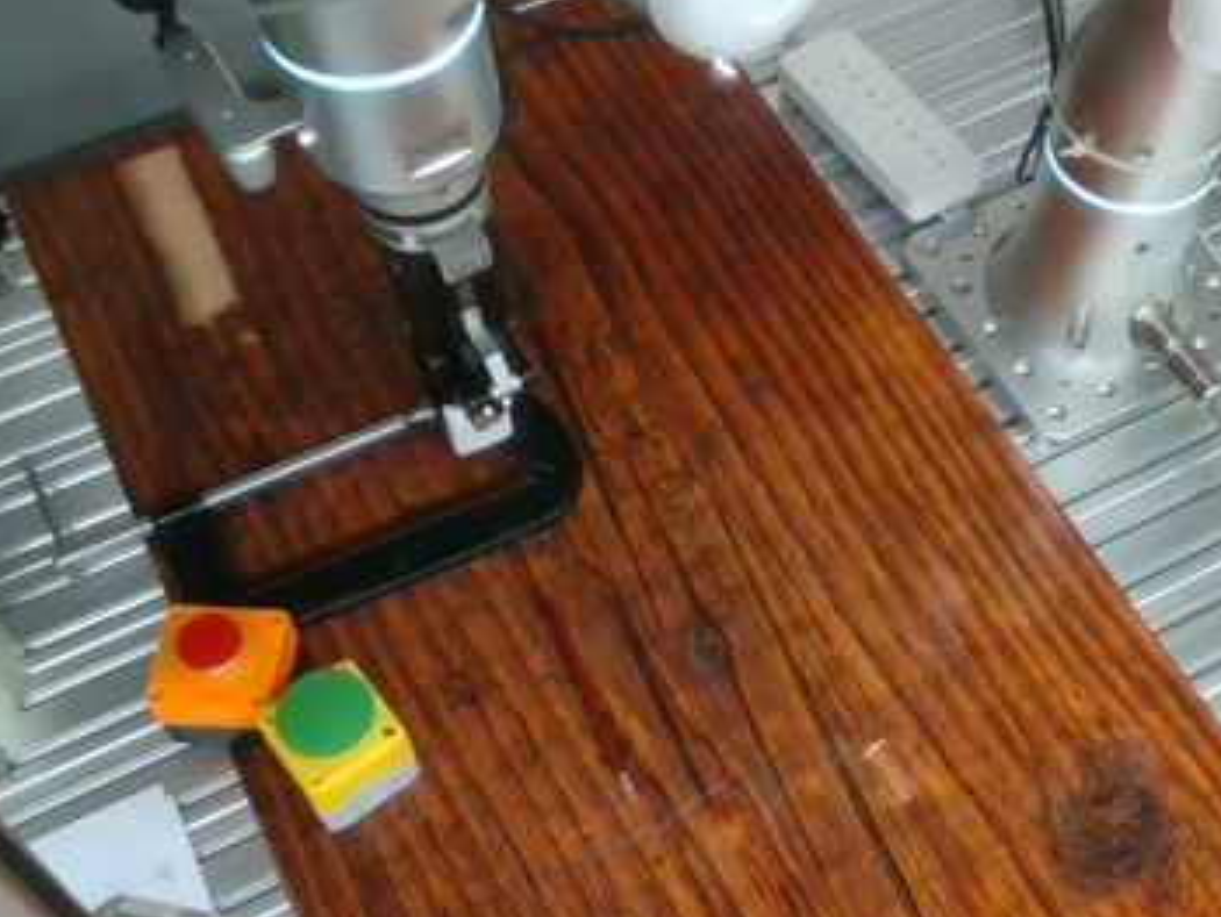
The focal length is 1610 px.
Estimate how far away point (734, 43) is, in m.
0.68
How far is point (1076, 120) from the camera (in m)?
1.08
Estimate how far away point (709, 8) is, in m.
0.65
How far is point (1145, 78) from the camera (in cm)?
101.4
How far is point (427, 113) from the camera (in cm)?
73.4
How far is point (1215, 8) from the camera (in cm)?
94.7
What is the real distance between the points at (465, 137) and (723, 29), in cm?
15.9
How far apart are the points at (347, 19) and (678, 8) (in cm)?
14.3
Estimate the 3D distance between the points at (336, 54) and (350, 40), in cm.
1.0
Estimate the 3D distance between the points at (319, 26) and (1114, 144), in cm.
57.6
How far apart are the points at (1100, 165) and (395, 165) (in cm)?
52.9
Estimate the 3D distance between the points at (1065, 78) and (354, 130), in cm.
53.6
